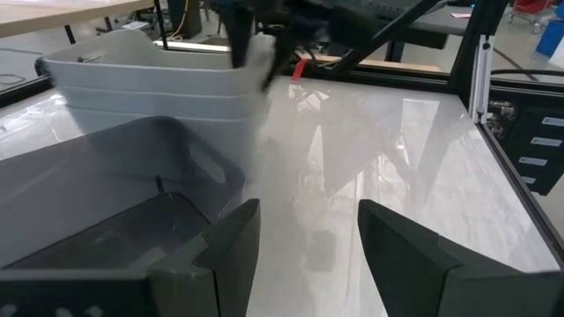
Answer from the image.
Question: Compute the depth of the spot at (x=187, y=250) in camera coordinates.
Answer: 6.5 centimeters

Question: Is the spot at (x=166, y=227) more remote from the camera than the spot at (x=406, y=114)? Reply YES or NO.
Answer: NO

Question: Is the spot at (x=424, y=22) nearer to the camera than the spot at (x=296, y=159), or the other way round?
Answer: the spot at (x=296, y=159)

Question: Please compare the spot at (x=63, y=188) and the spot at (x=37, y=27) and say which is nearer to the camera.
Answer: the spot at (x=63, y=188)

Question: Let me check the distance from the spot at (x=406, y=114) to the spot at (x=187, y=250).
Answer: 45.6 centimeters

